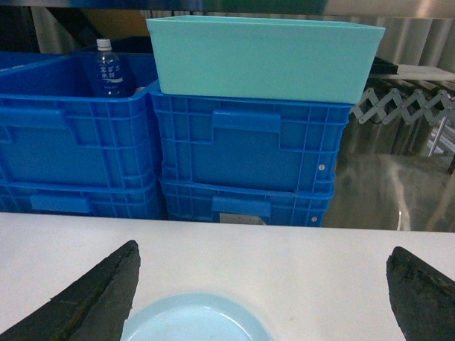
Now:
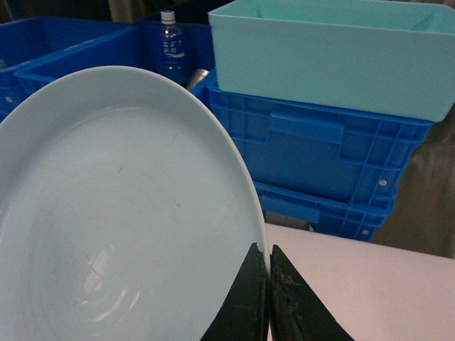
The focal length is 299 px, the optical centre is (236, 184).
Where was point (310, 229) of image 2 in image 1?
[263, 223]
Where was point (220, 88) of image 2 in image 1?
[162, 92]
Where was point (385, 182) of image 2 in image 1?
[323, 167]
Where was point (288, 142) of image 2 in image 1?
[233, 138]
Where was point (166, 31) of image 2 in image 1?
[103, 58]
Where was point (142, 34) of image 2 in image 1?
[78, 63]
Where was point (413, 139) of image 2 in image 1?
[340, 122]
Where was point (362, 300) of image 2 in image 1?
[321, 275]
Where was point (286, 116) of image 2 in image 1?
[228, 112]
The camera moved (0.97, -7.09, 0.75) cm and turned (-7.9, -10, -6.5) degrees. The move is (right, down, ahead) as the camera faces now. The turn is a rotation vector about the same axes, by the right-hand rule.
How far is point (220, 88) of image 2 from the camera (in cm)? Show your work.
Same point in image 1: (162, 92)
Lens distortion: small
With the camera's turn undone = (162, 92) rotated by (7.9, 10, 6.5) degrees = (227, 42)
Disparity in y = 42 - 88 = -46 px
Pixels from centre = 42 - 184 = -142 px
Depth = (focal length × move down - pixels from centre × move ahead) / disparity = (299 × (-7.09) - (-142) × 0.75) / (-46) = (-2119.91 - (-106.5)) / (-46) = -2013.41 / (-46) = 43.8 cm
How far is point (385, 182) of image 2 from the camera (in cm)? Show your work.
Same point in image 1: (323, 167)
Lens distortion: small
With the camera's turn undone = (323, 167) rotated by (7.9, 10, 6.5) degrees = (389, 136)
Disparity in y = 136 - 182 = -46 px
Pixels from centre = 136 - 184 = -48 px
Depth = (focal length × move down - pixels from centre × move ahead) / disparity = (299 × (-7.09) - (-48) × 0.75) / (-46) = (-2119.91 - (-36)) / (-46) = -2083.91 / (-46) = 45.3 cm
